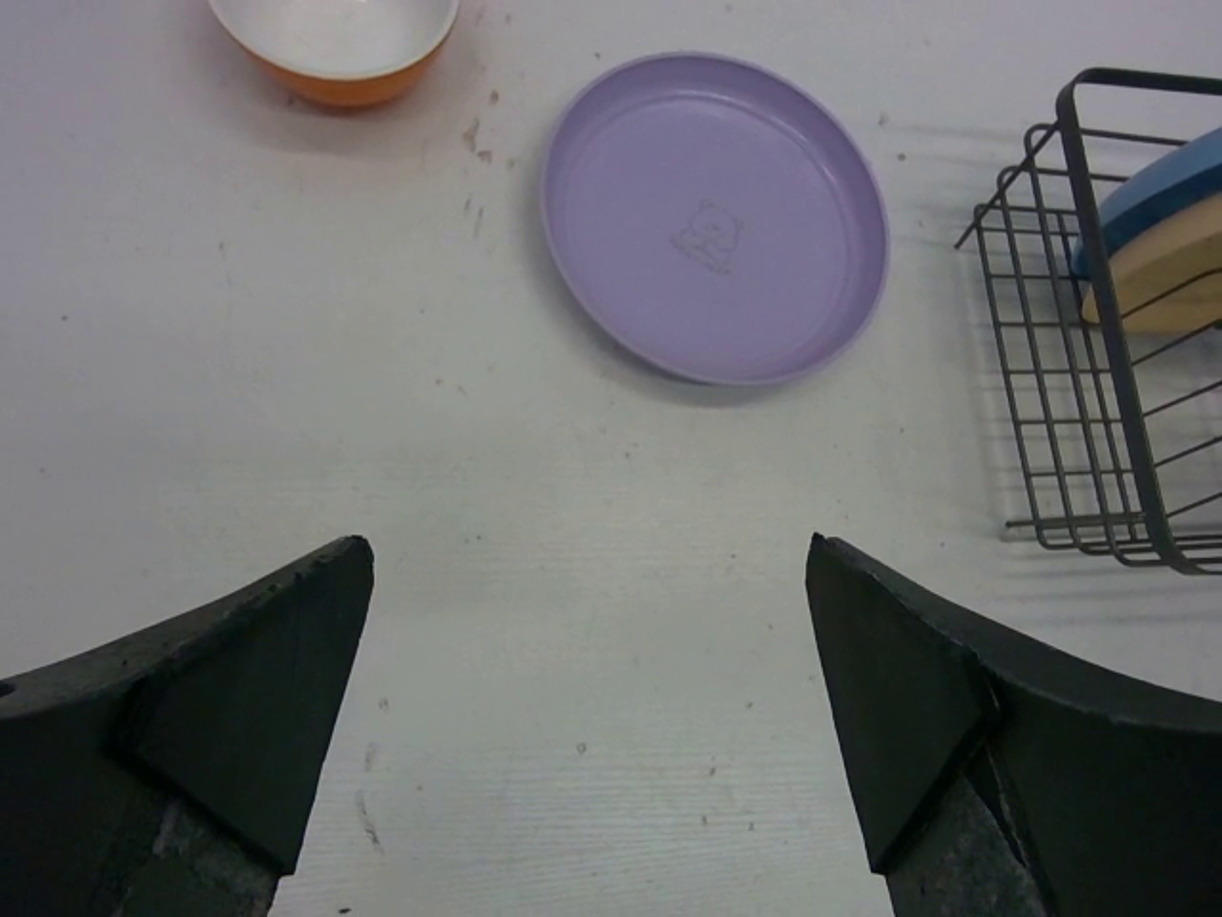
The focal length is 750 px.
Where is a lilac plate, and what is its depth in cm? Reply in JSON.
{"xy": [715, 218], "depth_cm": 42.1}
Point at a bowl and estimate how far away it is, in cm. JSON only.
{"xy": [340, 52], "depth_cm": 39.5}
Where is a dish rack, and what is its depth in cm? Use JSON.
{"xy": [1083, 381], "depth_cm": 45.8}
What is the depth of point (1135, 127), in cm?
52.0
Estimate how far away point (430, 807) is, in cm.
32.6
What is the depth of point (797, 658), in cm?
37.8
